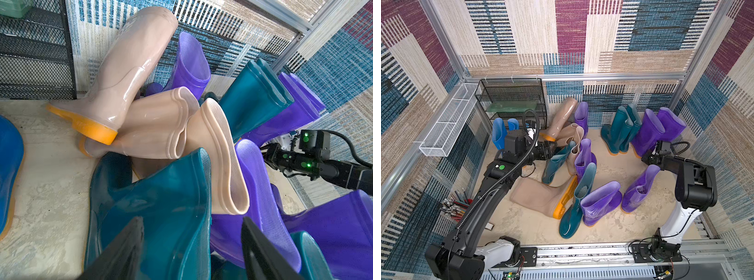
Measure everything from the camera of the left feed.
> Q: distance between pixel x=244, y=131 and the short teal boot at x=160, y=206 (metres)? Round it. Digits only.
0.37
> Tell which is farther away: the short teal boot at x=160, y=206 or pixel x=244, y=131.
pixel x=244, y=131
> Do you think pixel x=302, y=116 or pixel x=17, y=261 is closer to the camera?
pixel x=17, y=261
